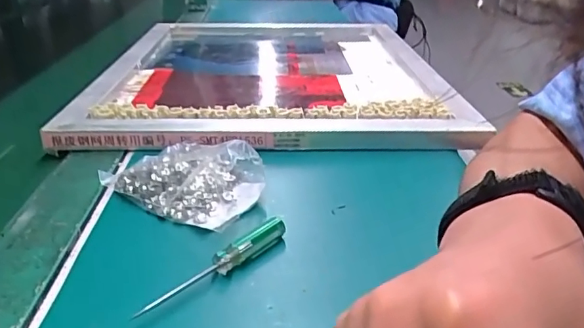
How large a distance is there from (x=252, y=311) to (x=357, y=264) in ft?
0.744

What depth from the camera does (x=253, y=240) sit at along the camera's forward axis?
32.6cm

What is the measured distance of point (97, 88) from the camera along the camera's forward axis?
563mm

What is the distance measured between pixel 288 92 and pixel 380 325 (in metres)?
0.476

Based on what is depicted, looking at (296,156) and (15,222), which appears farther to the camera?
(296,156)

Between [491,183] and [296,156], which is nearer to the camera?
[491,183]

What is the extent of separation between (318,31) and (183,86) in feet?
1.075

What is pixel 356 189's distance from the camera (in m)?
0.483

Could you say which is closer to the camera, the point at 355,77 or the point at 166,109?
the point at 166,109

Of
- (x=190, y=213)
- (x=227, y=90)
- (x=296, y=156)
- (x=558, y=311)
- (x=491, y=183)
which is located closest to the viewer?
(x=558, y=311)

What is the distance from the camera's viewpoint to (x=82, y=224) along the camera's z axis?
0.354 meters

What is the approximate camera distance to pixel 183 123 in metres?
0.463

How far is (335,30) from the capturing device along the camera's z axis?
85.8 centimetres

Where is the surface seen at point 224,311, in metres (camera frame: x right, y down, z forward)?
(-0.038, 0.082, 0.283)

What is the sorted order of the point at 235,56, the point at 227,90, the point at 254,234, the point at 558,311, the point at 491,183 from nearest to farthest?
1. the point at 558,311
2. the point at 491,183
3. the point at 254,234
4. the point at 227,90
5. the point at 235,56

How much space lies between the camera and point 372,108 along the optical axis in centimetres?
50.3

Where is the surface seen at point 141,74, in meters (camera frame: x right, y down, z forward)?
(-0.188, -0.112, 0.636)

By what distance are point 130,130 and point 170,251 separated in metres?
0.161

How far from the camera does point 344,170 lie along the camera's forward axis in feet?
1.568

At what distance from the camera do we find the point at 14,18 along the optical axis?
1051mm

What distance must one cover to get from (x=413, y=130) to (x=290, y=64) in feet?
0.963

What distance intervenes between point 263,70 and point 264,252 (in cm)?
40.3

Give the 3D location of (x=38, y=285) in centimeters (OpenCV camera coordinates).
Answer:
(-14.7, 7.0, 29.6)
